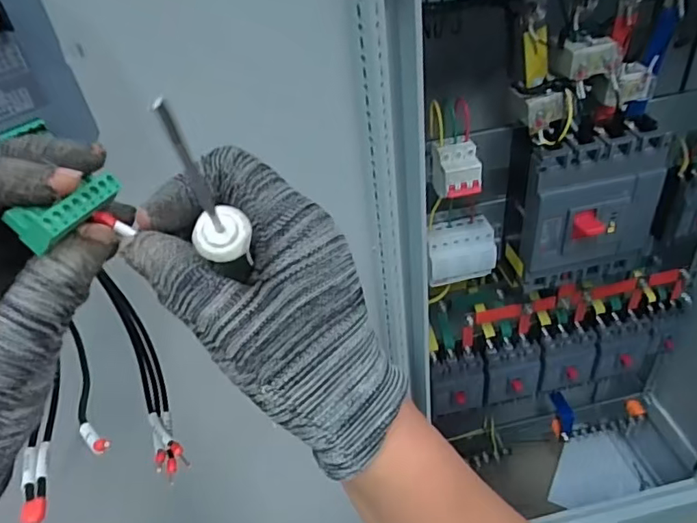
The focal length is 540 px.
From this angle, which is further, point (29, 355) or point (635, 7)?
point (635, 7)

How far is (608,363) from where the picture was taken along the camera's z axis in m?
1.094

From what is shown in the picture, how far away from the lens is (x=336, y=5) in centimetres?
43.3

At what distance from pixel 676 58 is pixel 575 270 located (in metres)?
0.491

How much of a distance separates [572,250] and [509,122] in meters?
0.219

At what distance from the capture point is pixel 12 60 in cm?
24.9

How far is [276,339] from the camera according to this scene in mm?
200

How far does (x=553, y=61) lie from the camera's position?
0.716 m

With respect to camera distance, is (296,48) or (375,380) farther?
(296,48)

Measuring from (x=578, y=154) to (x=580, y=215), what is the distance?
0.101 metres

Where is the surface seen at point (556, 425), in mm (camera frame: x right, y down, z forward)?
(505, 397, 1313)

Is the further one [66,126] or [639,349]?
[639,349]

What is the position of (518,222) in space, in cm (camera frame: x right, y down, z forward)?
(27.6, -6.4, 88.0)

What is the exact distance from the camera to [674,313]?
109.8cm

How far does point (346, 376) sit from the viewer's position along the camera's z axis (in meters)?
0.205

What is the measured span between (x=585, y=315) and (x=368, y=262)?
667 millimetres

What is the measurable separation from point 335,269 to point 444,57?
2.907 ft

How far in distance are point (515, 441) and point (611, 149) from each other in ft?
3.382

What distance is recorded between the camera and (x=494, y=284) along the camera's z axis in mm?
1080

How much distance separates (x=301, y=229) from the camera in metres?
0.206

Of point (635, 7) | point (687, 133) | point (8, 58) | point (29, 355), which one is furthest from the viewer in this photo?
point (687, 133)

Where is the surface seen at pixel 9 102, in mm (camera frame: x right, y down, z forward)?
(-159, -74, 253)

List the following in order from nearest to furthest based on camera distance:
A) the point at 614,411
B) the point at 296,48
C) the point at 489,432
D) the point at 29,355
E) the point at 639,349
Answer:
the point at 29,355
the point at 296,48
the point at 639,349
the point at 489,432
the point at 614,411
